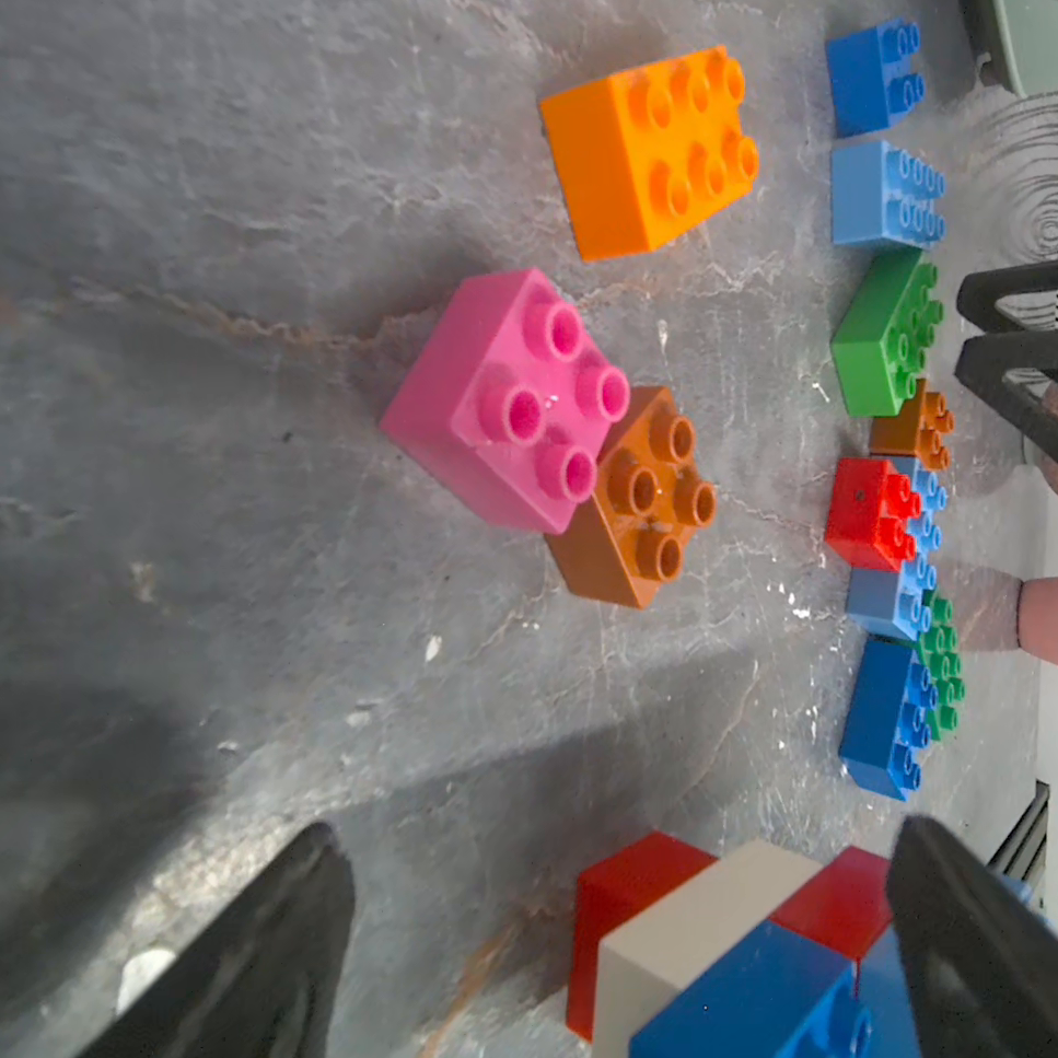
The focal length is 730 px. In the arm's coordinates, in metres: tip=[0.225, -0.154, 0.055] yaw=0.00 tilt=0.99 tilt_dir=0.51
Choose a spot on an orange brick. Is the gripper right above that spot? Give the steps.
Orange brick: at (657, 158)
Where the gripper would land: (388, 739)
Gap right in the picture ~ 0.053 m
Gap up in the picture ~ 0.100 m
Picture right, in the arm's axes = (cos(yaw), sin(yaw)) = (cos(0.00), sin(0.00)) = (1.000, 0.000)
Picture up, in the arm's axes = (-sin(yaw), cos(yaw)) = (0.000, 1.000)
Move = gap right * picture right + gap up * picture up = 0.053 * (1.000, 0.000) + 0.100 * (0.000, 1.000) = (0.053, 0.100) m
Target = tip + move = (0.225, -0.154) + (0.053, 0.100) = (0.278, -0.054) m
Length of the move = sqrt(0.053**2 + 0.100**2) = 0.113 m
Lined up (within 0.02 m)? 0.113 >= 0.02, so no
